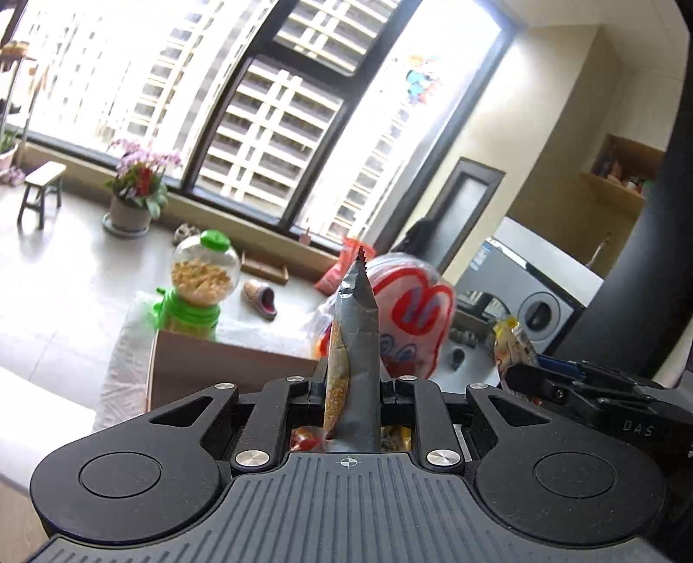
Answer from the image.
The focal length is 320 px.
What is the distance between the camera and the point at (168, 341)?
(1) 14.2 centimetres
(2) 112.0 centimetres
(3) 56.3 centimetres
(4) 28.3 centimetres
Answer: (4) 28.3 centimetres
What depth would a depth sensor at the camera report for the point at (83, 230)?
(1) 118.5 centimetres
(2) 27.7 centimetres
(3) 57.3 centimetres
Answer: (1) 118.5 centimetres
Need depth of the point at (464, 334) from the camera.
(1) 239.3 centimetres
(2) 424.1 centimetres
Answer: (1) 239.3 centimetres
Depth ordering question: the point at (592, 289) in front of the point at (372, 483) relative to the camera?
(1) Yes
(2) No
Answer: (2) No
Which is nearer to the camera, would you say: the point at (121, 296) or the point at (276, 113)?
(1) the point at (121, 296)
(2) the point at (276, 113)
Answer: (1) the point at (121, 296)
